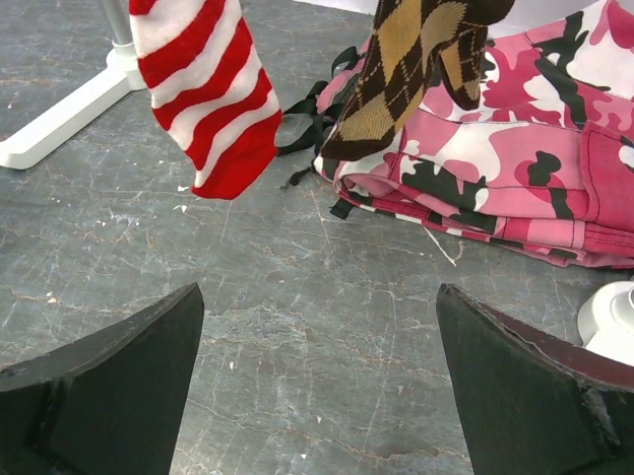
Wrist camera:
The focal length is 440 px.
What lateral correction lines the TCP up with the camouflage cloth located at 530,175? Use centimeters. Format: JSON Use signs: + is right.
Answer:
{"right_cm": 16.8}
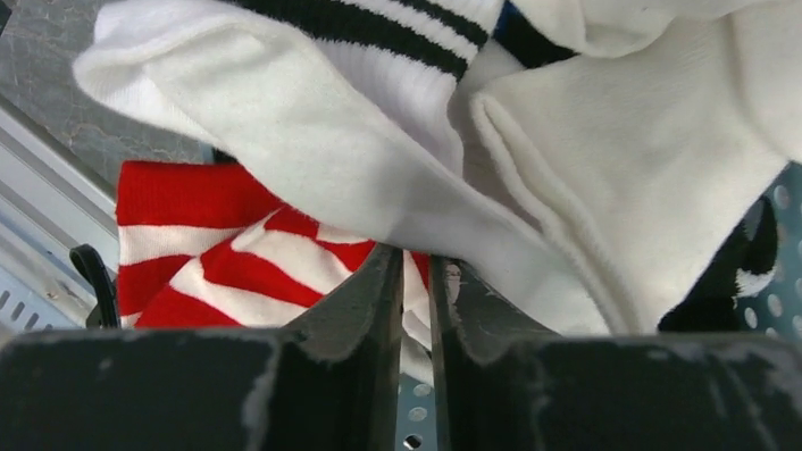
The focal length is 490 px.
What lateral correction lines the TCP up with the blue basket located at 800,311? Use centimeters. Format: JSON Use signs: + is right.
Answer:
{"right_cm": 13.8}
